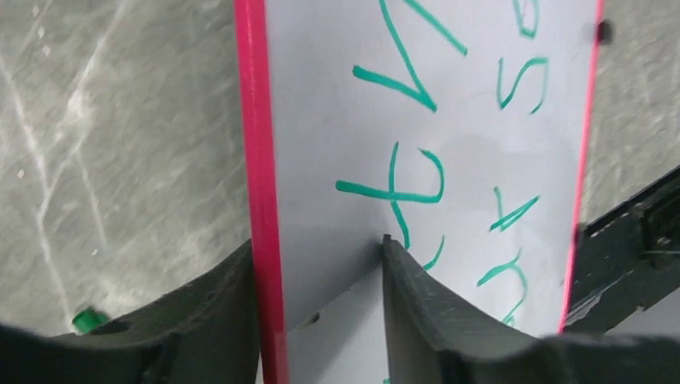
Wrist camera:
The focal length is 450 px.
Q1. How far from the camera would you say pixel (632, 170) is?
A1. 40.8 centimetres, roughly.

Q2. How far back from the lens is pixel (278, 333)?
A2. It's about 12.7 centimetres away.

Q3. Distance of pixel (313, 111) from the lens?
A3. 12.7 centimetres, roughly.

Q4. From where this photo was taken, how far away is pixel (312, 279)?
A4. Pixel (312, 279) sits about 13.4 centimetres away.

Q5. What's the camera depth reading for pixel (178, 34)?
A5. Around 25.3 centimetres.

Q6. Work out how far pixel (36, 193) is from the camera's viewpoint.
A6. 24.8 centimetres, roughly.

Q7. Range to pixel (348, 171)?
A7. It's 14.0 centimetres away.

